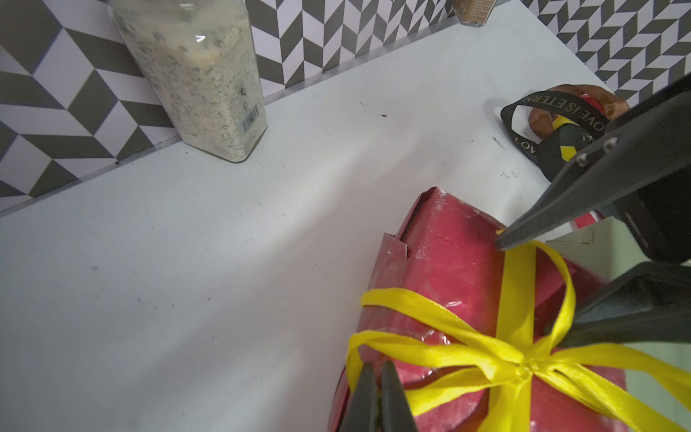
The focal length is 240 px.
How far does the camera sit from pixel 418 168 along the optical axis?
0.248 m

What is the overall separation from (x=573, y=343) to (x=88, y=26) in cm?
29.4

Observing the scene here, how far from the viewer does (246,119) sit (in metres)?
0.176

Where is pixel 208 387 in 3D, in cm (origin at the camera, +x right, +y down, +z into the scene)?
(-9.0, 9.0, 14.4)

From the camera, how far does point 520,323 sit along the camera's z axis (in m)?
0.113

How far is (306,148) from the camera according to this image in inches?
8.81

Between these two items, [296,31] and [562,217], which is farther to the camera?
[296,31]

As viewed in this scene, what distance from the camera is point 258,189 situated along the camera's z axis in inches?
7.76

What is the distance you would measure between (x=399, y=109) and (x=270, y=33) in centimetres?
14.2

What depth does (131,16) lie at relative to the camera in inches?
4.63

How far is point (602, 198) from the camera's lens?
0.098m

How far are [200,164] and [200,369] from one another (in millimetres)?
139

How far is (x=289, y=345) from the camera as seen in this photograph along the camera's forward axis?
16.1cm

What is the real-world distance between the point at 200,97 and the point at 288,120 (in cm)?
9.3

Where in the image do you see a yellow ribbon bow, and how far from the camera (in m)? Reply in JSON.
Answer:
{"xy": [523, 368], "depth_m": 0.103}

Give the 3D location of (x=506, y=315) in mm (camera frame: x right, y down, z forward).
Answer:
(69, 39, 114)

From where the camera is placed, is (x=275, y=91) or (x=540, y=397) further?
(x=275, y=91)

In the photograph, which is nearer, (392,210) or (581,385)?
(581,385)
